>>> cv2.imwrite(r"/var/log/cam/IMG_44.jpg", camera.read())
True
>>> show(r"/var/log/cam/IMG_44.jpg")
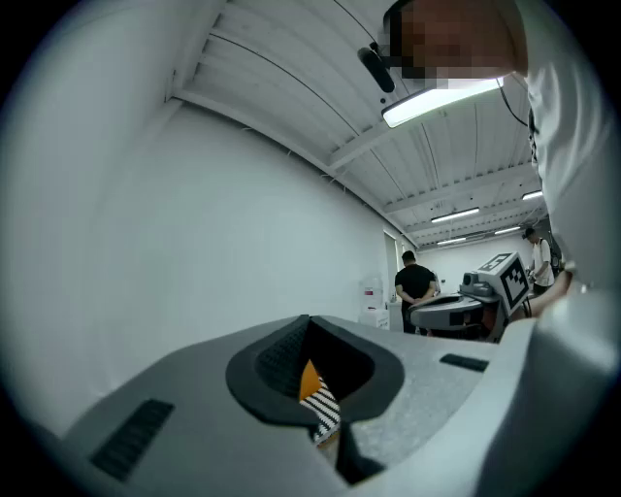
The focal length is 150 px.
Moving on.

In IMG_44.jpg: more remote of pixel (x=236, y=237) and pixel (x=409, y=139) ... pixel (x=409, y=139)
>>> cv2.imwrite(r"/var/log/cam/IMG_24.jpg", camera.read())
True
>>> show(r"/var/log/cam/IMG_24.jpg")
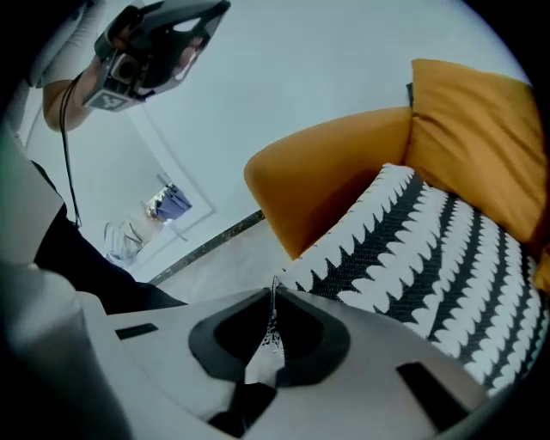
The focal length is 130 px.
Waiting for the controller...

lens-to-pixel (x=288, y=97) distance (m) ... 0.73
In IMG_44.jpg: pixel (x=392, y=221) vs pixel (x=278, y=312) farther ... pixel (x=392, y=221)
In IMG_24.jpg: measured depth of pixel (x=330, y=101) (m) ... 0.78
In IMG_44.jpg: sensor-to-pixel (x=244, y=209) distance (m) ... 1.32
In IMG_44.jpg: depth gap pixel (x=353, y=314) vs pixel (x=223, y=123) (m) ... 0.79
